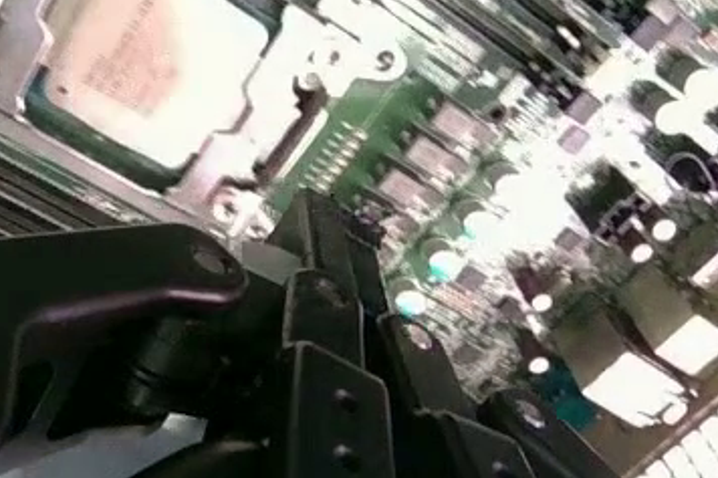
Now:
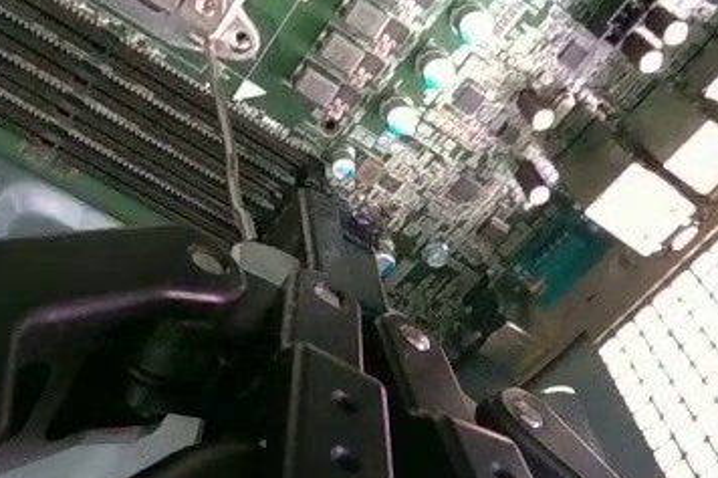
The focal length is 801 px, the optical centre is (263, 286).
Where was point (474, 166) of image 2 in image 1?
[476, 333]
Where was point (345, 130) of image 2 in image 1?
hidden
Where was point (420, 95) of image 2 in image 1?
[426, 277]
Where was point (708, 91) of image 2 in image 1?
[694, 280]
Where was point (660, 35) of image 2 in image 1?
[649, 231]
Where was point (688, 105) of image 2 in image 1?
[677, 294]
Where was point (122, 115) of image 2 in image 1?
hidden
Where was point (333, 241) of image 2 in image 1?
on the gripper
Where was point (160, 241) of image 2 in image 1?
on the gripper
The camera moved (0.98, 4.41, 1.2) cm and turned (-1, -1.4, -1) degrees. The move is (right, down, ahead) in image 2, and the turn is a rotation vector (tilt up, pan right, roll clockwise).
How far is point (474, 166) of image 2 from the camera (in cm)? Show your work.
Match in image 1: (476, 333)
Lens distortion: small
Corrected for the turn = (476, 333) rotated by (1, 1.4, 1) degrees = (496, 323)
Shift in y = 323 − 166 = 157 px
Pixels from centre = 323 − 286 = 37 px
Depth = (focal length × move down − pixels from centre × move ahead) ÷ shift = (801 × 4.41 − 37 × 1.2) ÷ 157 = (3532.41 − 44.4) ÷ 157 = 3488.01 ÷ 157 = 22.2 cm
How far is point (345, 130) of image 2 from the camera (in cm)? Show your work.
Match in image 1: hidden, so can't triangulate
Estimated depth ≈ 21.6 cm
